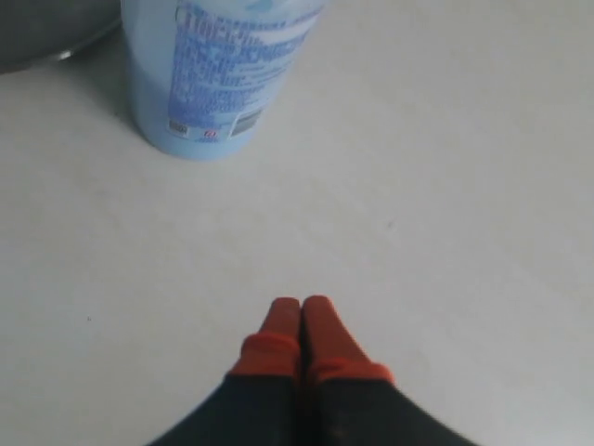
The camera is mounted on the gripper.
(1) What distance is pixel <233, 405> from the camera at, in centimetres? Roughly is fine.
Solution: Pixel <233, 405> sits about 7 cm away.
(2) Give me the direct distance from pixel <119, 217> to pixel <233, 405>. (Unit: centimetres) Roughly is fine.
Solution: It comes to 23 cm.
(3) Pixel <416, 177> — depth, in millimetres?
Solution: The depth is 348 mm.
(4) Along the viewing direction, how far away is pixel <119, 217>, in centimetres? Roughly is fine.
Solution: Looks like 28 cm.
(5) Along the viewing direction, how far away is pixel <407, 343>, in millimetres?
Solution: It's 315 mm away.
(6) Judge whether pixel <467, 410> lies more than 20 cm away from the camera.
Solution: yes
